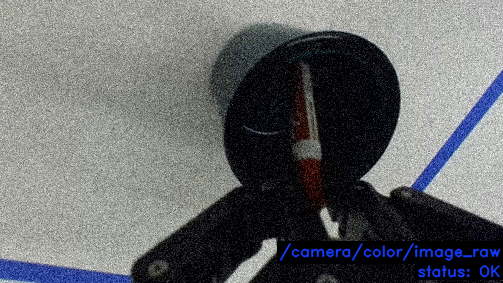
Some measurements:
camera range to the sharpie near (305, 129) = 157 millimeters
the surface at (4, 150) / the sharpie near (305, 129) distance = 216 millimeters
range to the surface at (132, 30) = 195 millimeters
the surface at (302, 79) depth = 171 millimeters
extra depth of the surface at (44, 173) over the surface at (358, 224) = 117 millimeters
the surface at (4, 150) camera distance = 209 millimeters
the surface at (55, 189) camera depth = 232 millimeters
